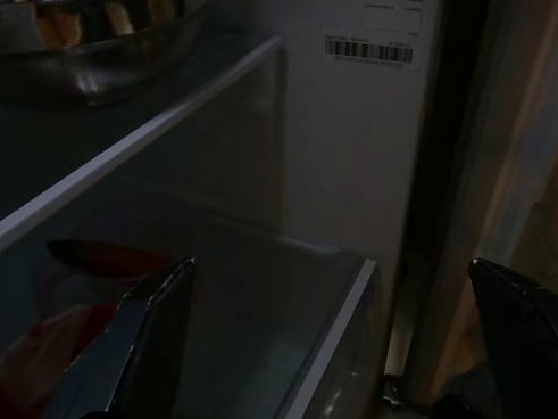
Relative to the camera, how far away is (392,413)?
0.694 metres

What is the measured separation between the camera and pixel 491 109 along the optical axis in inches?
13.61

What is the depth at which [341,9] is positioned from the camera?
0.343 m

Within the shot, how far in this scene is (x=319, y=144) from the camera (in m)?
0.424

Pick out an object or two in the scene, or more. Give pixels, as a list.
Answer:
- bottom drawer (310, 323)

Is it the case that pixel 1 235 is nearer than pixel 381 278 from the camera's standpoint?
Yes

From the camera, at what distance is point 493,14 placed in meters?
0.314

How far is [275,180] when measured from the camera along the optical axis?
0.465 m

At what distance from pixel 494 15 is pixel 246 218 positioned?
308 mm

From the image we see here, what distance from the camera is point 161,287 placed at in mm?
89

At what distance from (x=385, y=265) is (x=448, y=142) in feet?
0.507

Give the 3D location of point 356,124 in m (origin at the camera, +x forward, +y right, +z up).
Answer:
(0.399, 0.068, 0.074)

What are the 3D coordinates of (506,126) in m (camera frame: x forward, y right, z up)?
(0.348, 0.178, 0.064)

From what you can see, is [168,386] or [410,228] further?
[410,228]

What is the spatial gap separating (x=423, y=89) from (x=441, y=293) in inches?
9.17

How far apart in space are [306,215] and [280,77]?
152 mm

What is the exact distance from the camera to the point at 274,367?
502 mm

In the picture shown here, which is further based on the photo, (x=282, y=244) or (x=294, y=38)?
(x=282, y=244)
